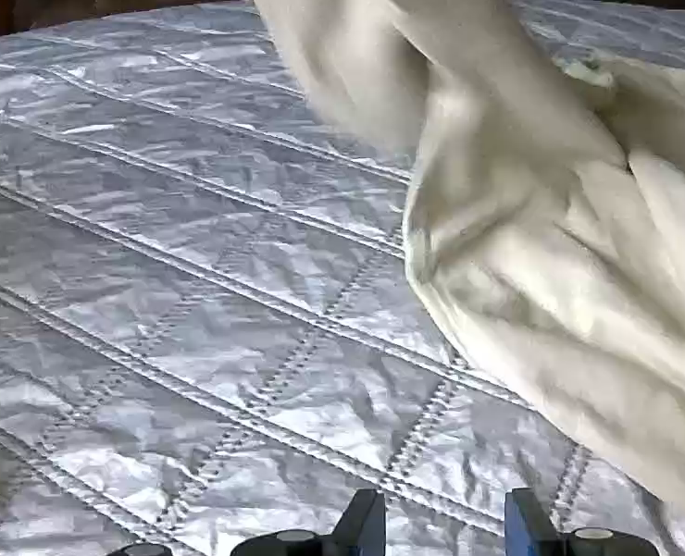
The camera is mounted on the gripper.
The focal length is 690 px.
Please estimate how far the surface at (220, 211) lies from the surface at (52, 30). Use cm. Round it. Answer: 27
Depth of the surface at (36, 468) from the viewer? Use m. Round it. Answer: 0.20
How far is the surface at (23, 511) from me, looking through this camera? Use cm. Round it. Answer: 19
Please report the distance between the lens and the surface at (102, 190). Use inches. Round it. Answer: 12
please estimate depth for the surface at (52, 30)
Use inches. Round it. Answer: 18
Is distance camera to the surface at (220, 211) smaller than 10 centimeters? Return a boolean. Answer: false
